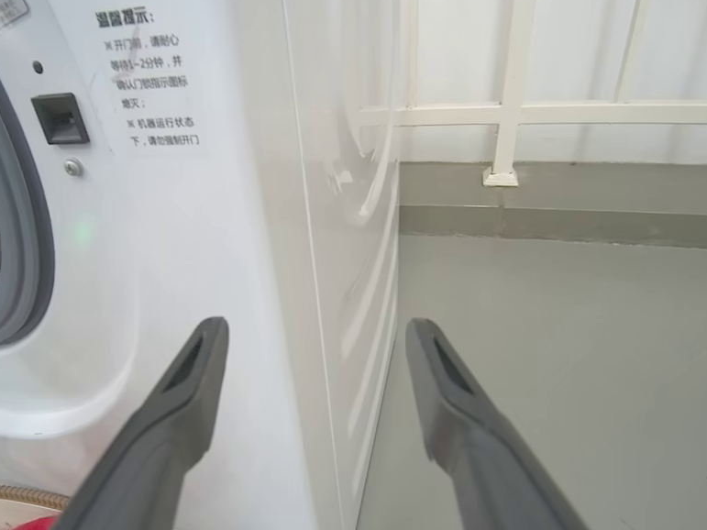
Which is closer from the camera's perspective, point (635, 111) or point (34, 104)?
point (34, 104)

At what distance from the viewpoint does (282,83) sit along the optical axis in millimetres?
178

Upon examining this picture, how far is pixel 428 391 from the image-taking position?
8.9cm

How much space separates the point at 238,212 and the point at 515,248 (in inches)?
35.12

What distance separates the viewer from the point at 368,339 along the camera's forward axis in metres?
0.44

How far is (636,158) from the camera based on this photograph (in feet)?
3.70

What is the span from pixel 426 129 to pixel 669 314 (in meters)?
0.65

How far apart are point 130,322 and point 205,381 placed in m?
0.19

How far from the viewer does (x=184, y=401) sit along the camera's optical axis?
0.08 metres

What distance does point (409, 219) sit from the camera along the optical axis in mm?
1029

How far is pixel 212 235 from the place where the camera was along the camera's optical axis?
0.18m

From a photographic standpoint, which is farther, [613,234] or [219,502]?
[613,234]

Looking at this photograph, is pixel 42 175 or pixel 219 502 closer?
pixel 42 175

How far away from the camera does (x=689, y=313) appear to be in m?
0.78

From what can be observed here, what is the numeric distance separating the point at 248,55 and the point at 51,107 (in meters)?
0.10

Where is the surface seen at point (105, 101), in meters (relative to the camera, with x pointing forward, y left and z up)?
(0.160, 0.091, 0.060)

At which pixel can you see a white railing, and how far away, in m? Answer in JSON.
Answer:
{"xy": [514, 112], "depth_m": 0.994}

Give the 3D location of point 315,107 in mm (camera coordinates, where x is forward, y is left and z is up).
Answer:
(219, 19, 75)
